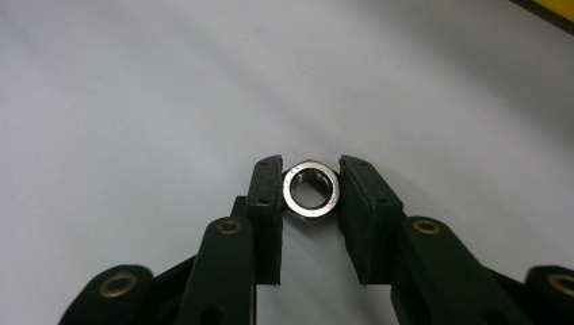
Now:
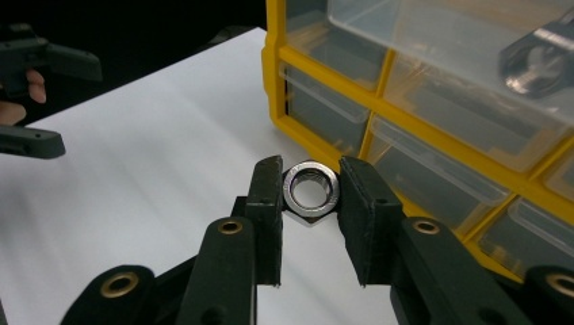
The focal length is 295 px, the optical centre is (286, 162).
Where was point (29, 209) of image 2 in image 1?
out of view
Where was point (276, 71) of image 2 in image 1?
out of view
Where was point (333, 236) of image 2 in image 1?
[429, 79]
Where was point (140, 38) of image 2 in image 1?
out of view
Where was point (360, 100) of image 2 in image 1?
out of view
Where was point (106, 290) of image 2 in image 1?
on the gripper
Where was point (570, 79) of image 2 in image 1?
moved
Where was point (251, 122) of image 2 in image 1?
out of view
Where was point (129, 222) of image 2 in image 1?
out of view
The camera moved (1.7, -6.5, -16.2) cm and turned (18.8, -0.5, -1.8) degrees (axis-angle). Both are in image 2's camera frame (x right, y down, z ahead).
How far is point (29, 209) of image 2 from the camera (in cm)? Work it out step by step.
In image 1: out of view, so can't triangulate
Estimated depth ≈ 32.0 cm
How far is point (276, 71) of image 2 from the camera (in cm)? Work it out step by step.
In image 1: out of view, so can't triangulate
Estimated depth ≈ 32.0 cm
